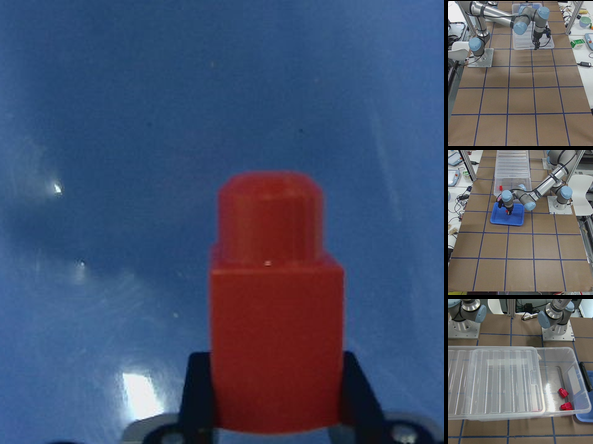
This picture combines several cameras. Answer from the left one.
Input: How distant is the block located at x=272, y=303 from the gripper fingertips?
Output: 34 millimeters.
